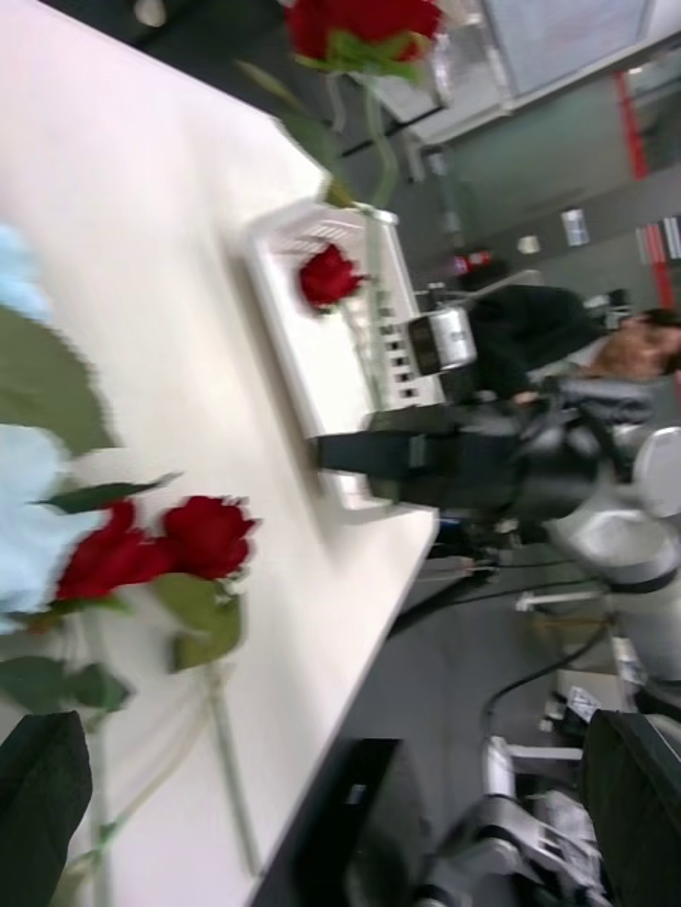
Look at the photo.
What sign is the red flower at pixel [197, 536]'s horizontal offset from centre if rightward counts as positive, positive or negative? negative
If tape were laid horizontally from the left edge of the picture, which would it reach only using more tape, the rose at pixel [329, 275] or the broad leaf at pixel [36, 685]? the rose
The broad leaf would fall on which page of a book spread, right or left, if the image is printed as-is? left
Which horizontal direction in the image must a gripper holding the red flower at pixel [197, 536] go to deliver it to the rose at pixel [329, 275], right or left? right
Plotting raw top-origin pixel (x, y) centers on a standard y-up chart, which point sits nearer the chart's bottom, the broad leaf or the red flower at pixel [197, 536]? the red flower
